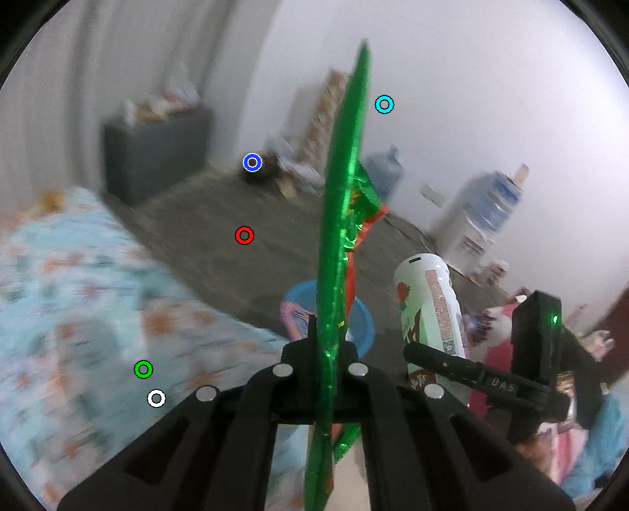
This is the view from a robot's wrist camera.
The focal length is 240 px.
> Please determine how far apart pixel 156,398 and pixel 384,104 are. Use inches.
68.4
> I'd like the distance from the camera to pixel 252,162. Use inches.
51.6
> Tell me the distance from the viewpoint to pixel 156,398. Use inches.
5.8
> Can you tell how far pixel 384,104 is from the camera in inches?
51.0
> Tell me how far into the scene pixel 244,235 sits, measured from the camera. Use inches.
40.8
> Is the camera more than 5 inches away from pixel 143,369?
yes
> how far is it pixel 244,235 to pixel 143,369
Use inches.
36.2
